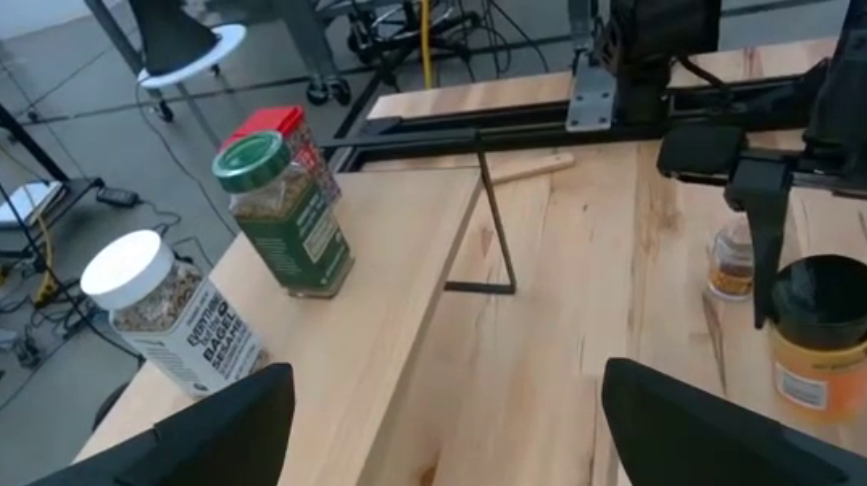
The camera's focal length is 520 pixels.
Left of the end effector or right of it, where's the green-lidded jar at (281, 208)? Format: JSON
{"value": "left"}
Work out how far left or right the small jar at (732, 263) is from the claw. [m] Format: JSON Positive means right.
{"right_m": 0.244}
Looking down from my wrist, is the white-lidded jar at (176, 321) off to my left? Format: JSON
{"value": true}
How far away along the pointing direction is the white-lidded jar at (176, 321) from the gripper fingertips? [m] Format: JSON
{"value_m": 0.149}
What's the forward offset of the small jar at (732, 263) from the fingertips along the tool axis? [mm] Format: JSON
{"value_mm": 298}
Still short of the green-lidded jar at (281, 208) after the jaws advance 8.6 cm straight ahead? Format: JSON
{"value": true}
